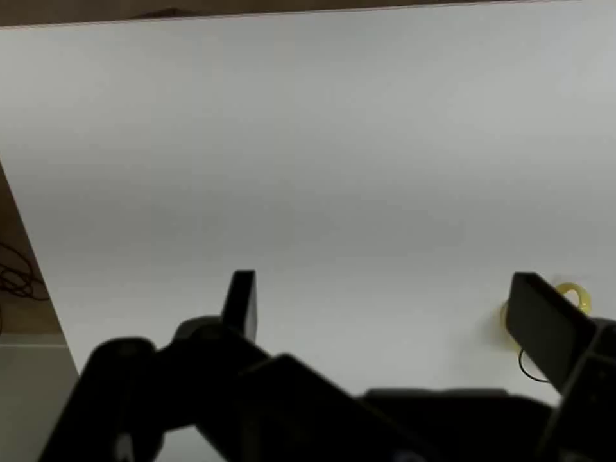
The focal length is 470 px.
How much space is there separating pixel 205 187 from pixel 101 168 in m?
0.128

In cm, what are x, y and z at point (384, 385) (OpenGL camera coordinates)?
(12.0, -24.4, -74.4)

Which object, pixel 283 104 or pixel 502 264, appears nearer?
pixel 283 104

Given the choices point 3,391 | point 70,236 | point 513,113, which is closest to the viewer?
point 513,113

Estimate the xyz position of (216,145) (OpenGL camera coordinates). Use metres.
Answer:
(-0.109, 0.101, -0.558)

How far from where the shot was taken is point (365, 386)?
0.747 m

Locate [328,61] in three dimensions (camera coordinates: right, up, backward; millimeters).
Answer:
(22, 184, -511)

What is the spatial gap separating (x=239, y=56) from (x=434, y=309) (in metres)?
0.426

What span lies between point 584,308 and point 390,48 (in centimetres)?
39.2

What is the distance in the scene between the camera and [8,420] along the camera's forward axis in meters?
1.518

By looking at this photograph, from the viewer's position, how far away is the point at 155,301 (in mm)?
671

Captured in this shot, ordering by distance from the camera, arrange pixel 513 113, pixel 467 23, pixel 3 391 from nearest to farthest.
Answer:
pixel 467 23
pixel 513 113
pixel 3 391

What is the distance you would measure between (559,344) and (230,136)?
0.473 metres

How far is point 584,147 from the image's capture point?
55.6 centimetres

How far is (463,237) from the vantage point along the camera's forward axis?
61.5cm

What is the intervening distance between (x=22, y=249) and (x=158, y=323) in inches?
50.87

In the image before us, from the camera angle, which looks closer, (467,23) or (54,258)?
(467,23)

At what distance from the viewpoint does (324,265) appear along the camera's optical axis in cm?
63.8

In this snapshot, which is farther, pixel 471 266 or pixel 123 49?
pixel 471 266

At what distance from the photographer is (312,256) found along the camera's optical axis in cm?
63.2

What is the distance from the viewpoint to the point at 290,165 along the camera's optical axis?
570mm

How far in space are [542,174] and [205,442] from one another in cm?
67.7

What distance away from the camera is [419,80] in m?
0.521
